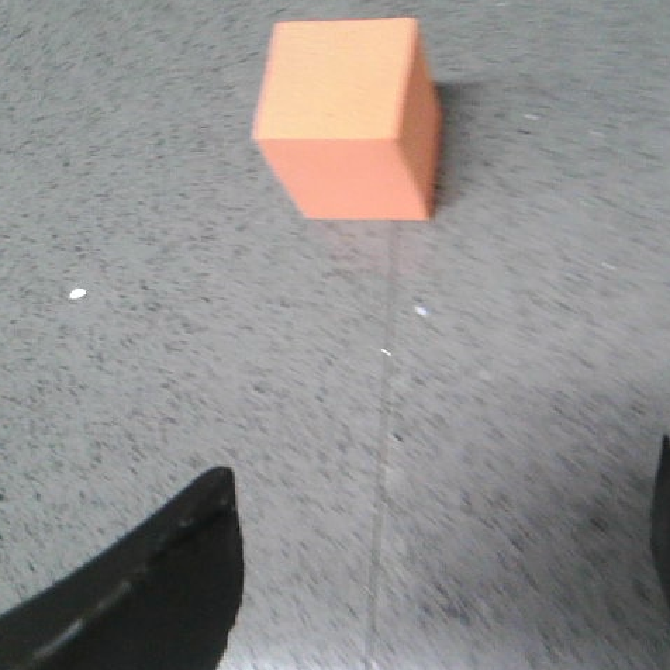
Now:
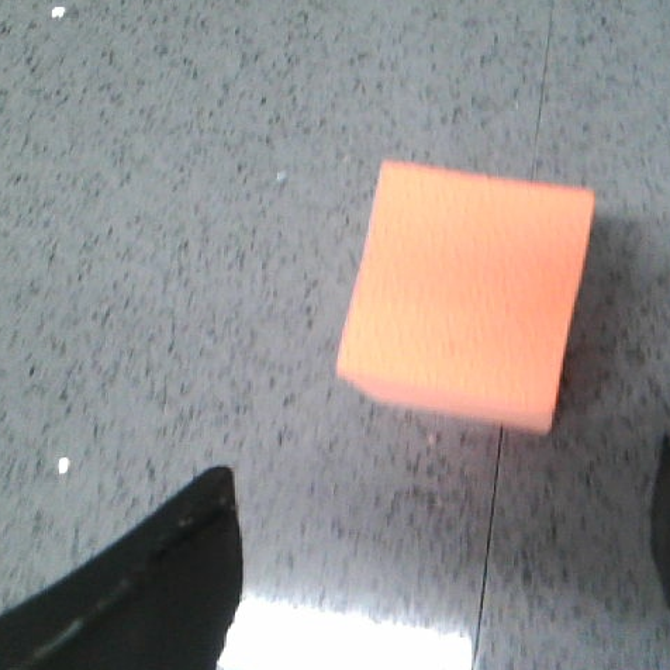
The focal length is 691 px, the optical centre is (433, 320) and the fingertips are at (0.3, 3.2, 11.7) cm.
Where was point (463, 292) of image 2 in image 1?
[333, 82]
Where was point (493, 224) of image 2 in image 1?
[349, 44]
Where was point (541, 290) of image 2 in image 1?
[383, 75]
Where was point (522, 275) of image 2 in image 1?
[370, 68]
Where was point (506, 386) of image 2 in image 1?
[365, 130]
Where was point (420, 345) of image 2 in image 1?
[308, 117]
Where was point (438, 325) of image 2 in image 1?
[318, 104]
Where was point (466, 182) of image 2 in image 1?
[331, 25]
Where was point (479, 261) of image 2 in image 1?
[341, 64]
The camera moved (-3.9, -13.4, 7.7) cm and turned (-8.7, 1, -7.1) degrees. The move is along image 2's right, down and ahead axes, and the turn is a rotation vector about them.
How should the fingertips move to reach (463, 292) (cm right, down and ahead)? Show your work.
In image 1: (333, 82)
Lens distortion: small
Corrected for the turn = (333, 82) rotated by (8.7, -1, 7.1) degrees = (352, -56)
Disparity in y = -56 - 292 = -348 px
Pixels from centre = -56 - 320 = -376 px
Depth = (focal length × move down - pixels from centre × move ahead) / disparity = (691 × (-13.4) - (-376) × 7.7) / (-348) = (-9259.4 - (-2895.2)) / (-348) = -6364.2 / (-348) = 18.3 cm
Right of the camera = (x - centre x) × depth / focal length = (463 - 433) × 18.3 / 691 = 0.8 cm
Down from the camera = (y - centre y) × depth / focal length = (292 - 320) × 18.3 / 691 = -0.7 cm
From the fingertips = (right, down, depth) - fingertips = (0.8, -0.7, 18.3) - (0.3, 3.2, 11.7) = (0.5, -3.9, 6.6) cm
Would closing now pinch that exact spot? no
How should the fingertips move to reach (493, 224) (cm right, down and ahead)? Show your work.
In image 1: (349, 44)
Lens distortion: small
Corrected for the turn = (349, 44) rotated by (8.7, -1, 7.1) degrees = (374, -97)
Disparity in y = -97 - 224 = -321 px
Pixels from centre = -97 - 320 = -417 px
Depth = (focal length × move down - pixels from centre × move ahead) / disparity = (691 × (-13.4) - (-417) × 7.7) / (-321) = (-9259.4 - (-3210.9)) / (-321) = -6048.5 / (-321) = 18.8 cm
Right of the camera = (x - centre x) × depth / focal length = (493 - 433) × 18.8 / 691 = 1.6 cm
Down from the camera = (y - centre y) × depth / focal length = (224 - 320) × 18.8 / 691 = -2.6 cm
From the fingertips = (right, down, depth) - fingertips = (1.6, -2.6, 18.8) - (0.3, 3.2, 11.7) = (1.3, -5.8, 7.1) cm
Would closing now pinch that exact spot? no
